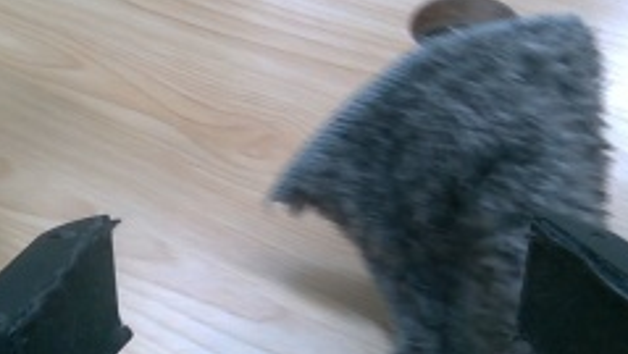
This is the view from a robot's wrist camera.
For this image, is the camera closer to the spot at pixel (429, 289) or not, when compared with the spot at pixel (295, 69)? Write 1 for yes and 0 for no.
1
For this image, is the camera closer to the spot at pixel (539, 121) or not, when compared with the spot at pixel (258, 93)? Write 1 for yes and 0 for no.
1
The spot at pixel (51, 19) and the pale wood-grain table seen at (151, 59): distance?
Approx. 2.8 inches.
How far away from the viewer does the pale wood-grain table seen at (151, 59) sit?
Approx. 10.6 inches.
